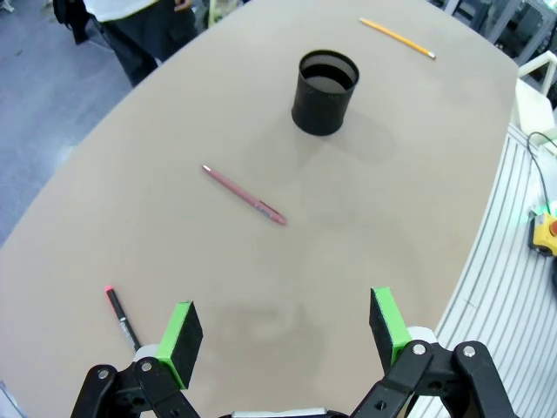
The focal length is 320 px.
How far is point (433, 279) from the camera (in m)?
0.406
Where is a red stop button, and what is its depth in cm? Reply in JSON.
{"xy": [546, 233], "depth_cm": 52.6}
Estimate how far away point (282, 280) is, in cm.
39.4
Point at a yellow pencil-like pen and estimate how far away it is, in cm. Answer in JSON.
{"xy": [398, 37], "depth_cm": 56.1}
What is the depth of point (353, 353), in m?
0.369
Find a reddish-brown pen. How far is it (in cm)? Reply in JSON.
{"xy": [244, 196], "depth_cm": 42.4}
